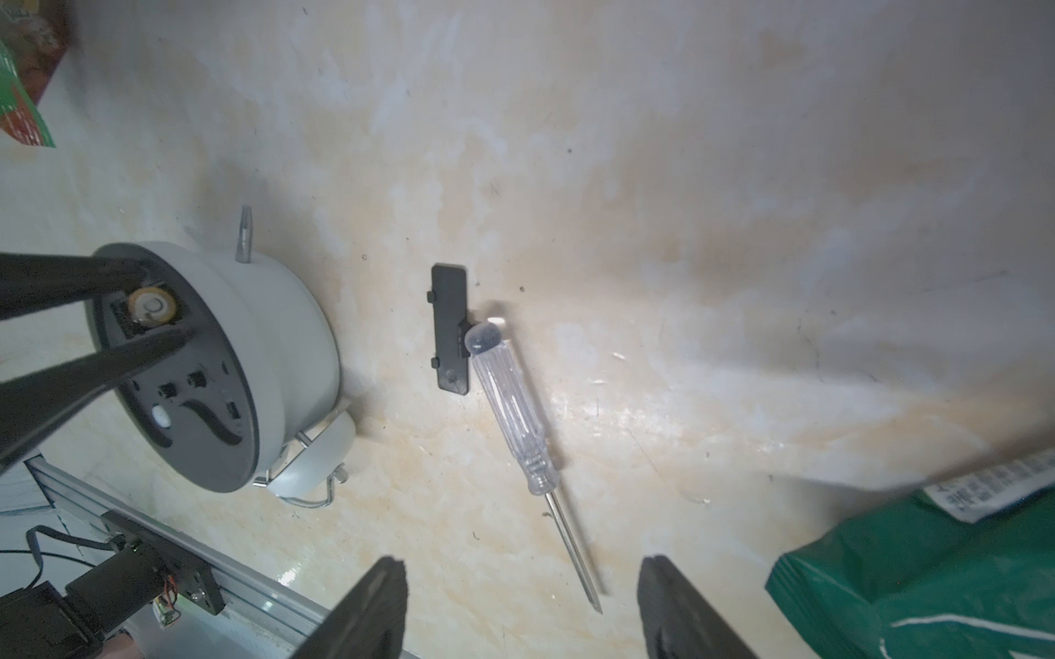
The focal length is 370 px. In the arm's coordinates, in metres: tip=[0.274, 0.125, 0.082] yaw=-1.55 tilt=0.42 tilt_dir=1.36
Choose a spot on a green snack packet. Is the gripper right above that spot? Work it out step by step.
Green snack packet: at (928, 580)
Going straight down, the gripper lands at: (590, 422)
Error right in the image ≈ 0.101 m
Error up in the image ≈ -0.009 m
Image right, in the arm's axes = (cos(yaw), sin(yaw)) = (cos(-1.55), sin(-1.55)) = (0.021, -1.000)
Image up, in the arm's axes = (-sin(yaw), cos(yaw)) = (1.000, 0.021)
Move = error right × image right + error up × image up = 0.101 × (0.021, -1.000) + (-0.009) × (1.000, 0.021) = (-0.007, -0.101) m
Target = tip + move = (0.274, 0.125) + (-0.007, -0.101) = (0.267, 0.024) m
Length of the move = √((-0.007)² + (-0.101)²) = 0.101 m
Lined up (within 0.02 m)? 0.101 ≥ 0.02, so no
